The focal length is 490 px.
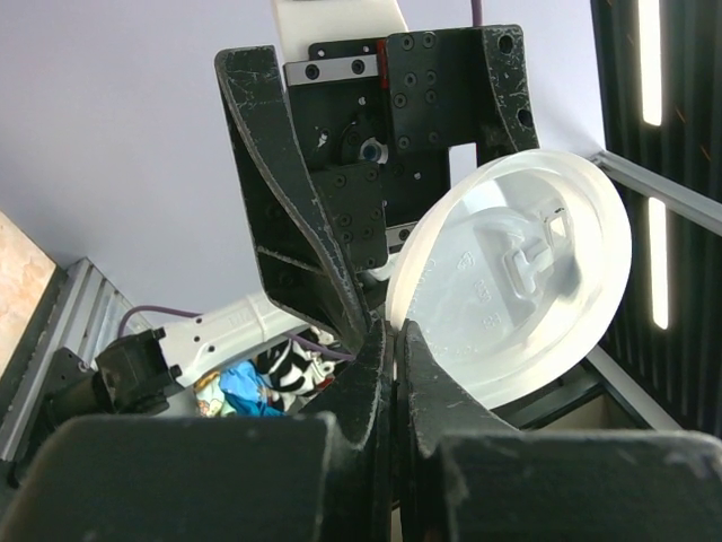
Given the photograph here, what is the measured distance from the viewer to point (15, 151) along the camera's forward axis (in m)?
0.714

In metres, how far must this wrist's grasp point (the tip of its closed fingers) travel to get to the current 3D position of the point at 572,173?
0.081

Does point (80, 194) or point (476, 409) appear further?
point (80, 194)

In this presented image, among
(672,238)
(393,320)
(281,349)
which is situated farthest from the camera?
(672,238)

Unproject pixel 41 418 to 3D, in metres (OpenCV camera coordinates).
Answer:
(-0.344, 0.159, 0.547)

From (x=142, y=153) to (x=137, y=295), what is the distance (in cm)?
25.6

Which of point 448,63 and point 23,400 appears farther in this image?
point 23,400

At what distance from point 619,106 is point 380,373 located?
10.376 feet

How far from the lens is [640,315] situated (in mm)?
3624

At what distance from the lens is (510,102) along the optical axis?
0.205 meters

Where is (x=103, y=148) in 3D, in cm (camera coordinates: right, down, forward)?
(-37.8, -18.0, 74.2)

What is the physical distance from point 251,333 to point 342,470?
0.538m

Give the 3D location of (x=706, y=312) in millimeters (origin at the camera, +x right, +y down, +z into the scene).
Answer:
(2182, 261, 2900)

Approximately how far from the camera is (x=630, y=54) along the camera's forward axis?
247.1cm

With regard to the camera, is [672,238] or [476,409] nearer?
[476,409]

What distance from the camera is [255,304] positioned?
1.877 ft

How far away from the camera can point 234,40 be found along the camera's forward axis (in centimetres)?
71.3

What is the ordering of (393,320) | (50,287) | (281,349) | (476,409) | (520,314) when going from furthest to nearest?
(281,349) > (50,287) > (520,314) > (393,320) > (476,409)

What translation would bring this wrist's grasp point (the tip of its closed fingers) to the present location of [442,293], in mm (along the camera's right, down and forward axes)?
(18, -11, 24)

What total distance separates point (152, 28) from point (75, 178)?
250 mm

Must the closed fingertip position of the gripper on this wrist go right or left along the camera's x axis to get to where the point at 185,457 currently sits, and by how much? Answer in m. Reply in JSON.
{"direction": "left", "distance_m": 0.022}

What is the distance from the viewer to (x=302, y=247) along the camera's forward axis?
19.6cm

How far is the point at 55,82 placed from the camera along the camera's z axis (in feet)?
2.246

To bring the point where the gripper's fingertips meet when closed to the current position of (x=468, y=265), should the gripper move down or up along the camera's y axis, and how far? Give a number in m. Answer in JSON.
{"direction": "up", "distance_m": 0.021}

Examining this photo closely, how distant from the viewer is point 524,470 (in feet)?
0.101

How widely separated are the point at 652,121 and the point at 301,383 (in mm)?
2375
